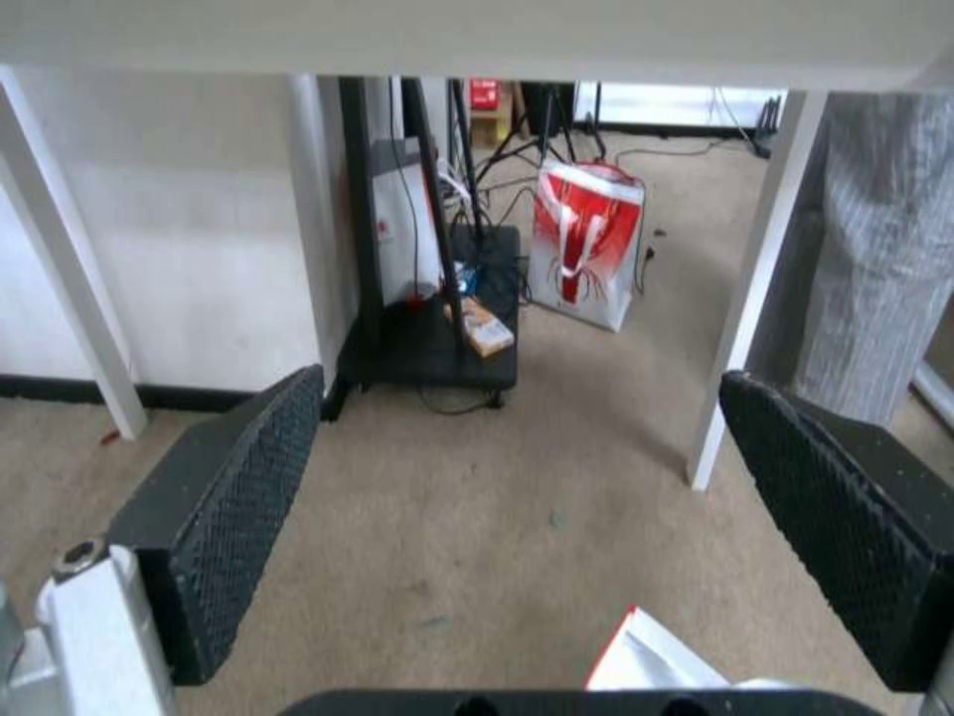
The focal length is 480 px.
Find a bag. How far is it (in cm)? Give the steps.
Position in the image: (587, 212)
Endpoints: (533, 239), (638, 251)
Span in pixels = √((638 - 533)² + (251 - 239)²) = 106 px
Real span ≈ 28.7 cm
Distance = focal length · real span / span in pixels = 480 · 28.7 / 106 = 130.0 cm
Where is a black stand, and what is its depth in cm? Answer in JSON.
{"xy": [405, 344], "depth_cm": 116.7}
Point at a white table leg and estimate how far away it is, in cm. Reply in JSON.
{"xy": [803, 105], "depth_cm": 66.0}
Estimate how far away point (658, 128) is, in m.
2.797
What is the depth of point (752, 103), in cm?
269.0
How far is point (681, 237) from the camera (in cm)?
183.0
